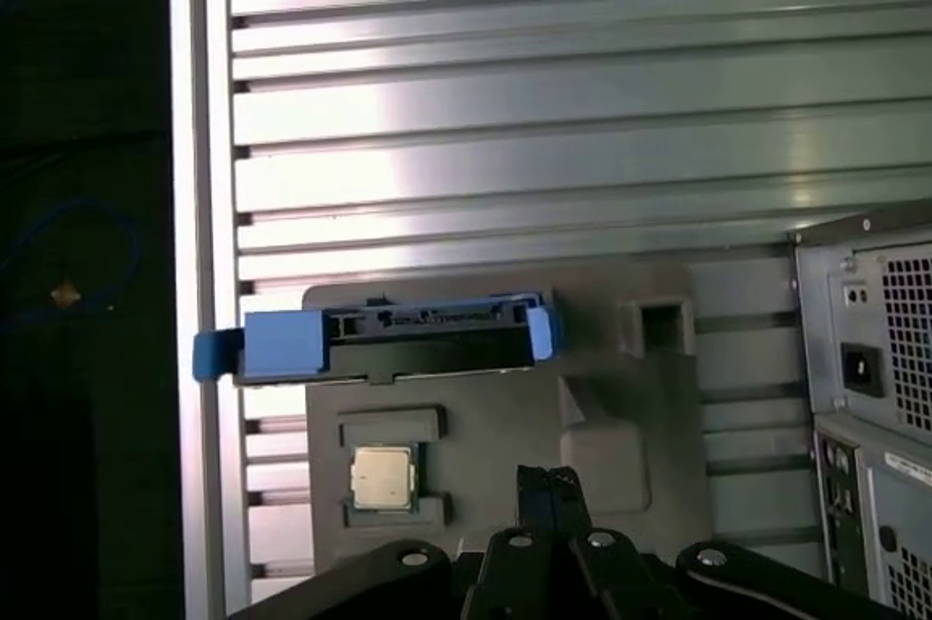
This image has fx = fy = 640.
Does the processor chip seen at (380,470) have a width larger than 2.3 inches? No
